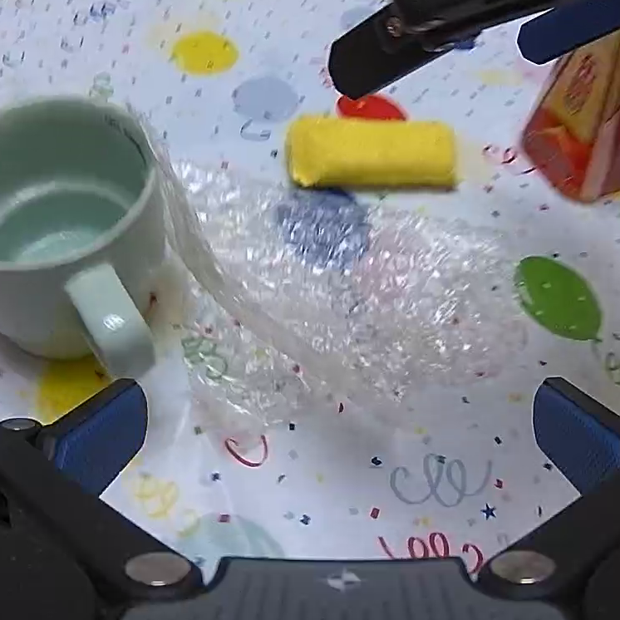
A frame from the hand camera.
- What's the overall length of the yellow soft roll near <327, 149>?
A) 0.040 metres B) 0.188 metres C) 0.087 metres
- C
- Which is the far one, the yellow soft roll near <327, 149> or the mug near <45, 202>?
A) the mug B) the yellow soft roll
- B
